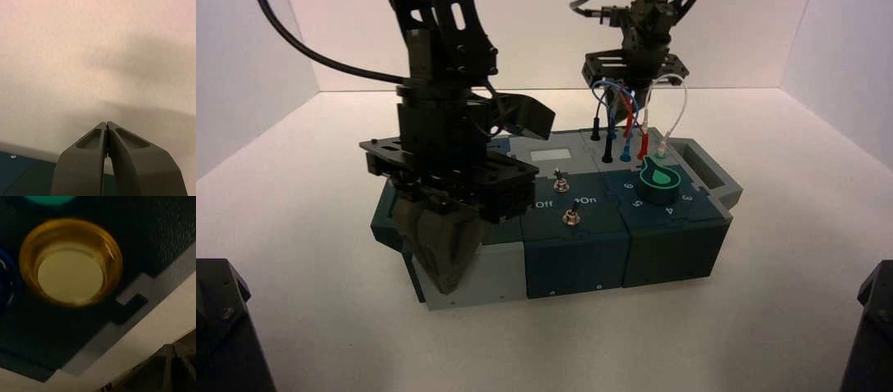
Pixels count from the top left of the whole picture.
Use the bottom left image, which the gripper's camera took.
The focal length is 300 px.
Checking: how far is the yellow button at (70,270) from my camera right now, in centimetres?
9.4 cm
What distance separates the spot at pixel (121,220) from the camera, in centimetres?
9.1 cm
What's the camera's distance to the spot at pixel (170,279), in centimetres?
10.4 cm
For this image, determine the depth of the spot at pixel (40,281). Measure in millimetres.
96 mm
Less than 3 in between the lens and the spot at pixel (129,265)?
No
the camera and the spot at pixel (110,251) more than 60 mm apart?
Yes
